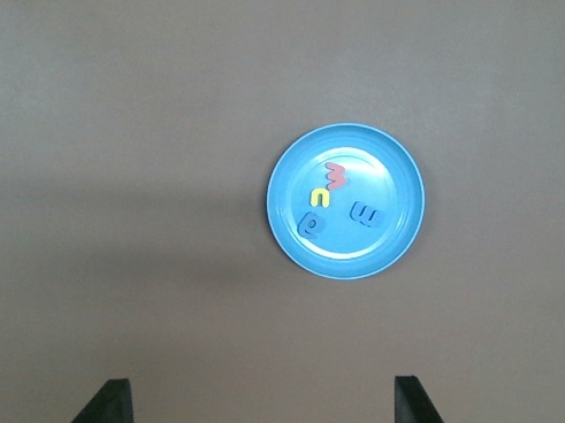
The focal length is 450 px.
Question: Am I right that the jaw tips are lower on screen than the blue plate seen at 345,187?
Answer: Yes.

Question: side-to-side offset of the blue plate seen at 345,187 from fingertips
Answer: I'd say 3.2 inches right.

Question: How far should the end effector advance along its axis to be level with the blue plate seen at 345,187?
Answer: 16.4 inches along the approach axis.

